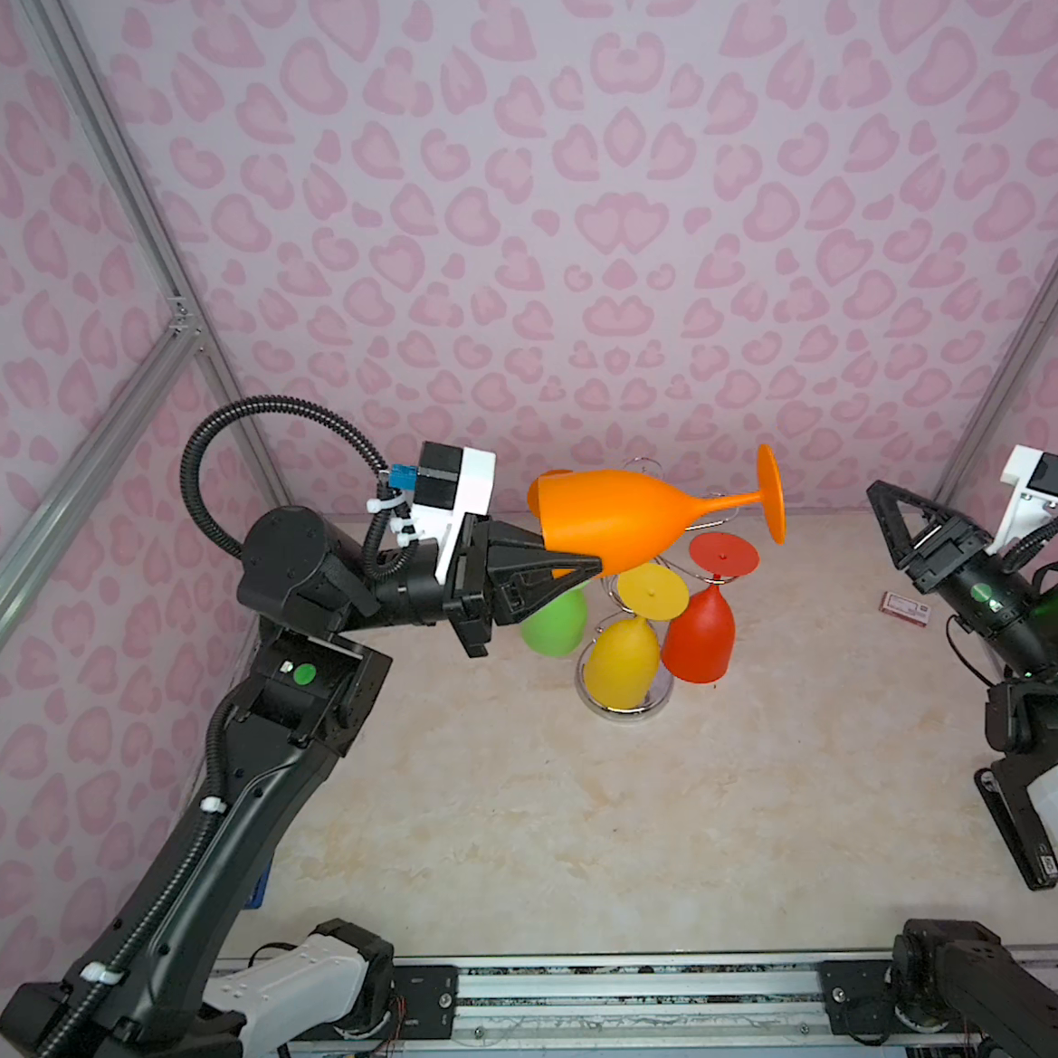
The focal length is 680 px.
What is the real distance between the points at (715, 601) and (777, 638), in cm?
34.8
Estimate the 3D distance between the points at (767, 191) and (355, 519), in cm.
84.6
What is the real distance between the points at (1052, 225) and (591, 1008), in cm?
111.7
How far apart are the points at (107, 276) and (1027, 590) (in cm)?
102.8
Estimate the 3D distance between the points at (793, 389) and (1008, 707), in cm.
68.0
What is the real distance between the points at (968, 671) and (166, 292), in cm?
104.4
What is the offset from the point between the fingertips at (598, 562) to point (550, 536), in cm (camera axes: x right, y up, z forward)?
-3.4, 1.8, -1.7
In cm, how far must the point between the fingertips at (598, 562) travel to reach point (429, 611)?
12.4
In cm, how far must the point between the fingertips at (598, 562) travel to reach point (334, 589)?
17.9
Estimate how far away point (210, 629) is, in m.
1.034
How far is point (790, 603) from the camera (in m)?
1.107
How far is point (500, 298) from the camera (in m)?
0.960
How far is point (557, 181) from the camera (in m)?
0.851
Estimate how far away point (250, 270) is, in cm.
91.9
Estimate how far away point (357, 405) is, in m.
1.088
